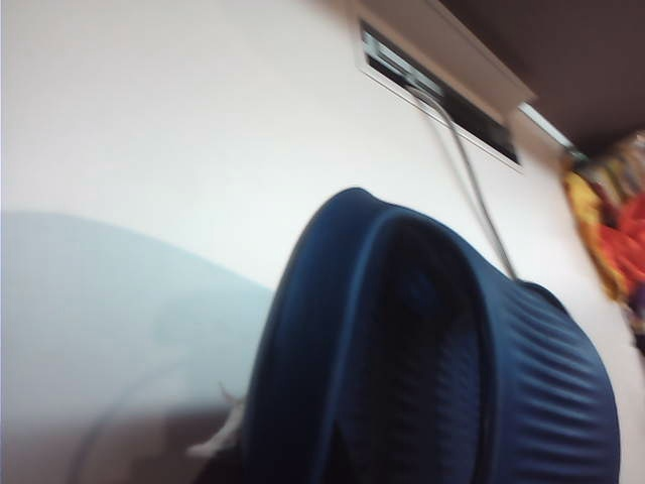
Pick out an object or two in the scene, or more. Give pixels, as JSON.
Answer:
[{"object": "thin cable", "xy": [483, 206]}]

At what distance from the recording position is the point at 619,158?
2.760 feet

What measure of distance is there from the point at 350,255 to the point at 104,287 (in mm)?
161

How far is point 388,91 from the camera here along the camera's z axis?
48.4cm

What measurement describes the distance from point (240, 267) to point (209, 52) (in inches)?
5.91

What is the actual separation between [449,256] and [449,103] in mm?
521

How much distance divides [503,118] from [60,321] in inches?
27.88

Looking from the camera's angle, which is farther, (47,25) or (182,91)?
(182,91)

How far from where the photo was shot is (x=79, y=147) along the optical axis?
0.23 meters

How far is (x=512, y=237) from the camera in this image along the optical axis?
0.61 m

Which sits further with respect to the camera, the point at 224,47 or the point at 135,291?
the point at 224,47

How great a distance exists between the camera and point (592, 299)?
2.538 feet

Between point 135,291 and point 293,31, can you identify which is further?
point 293,31

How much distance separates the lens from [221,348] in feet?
0.82

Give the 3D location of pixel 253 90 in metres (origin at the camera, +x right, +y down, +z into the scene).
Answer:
(-0.056, -0.111, 0.332)

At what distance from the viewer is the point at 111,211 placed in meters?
0.23

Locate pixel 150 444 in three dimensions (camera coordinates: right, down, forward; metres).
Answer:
(-0.083, 0.092, 0.211)

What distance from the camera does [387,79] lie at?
491 mm
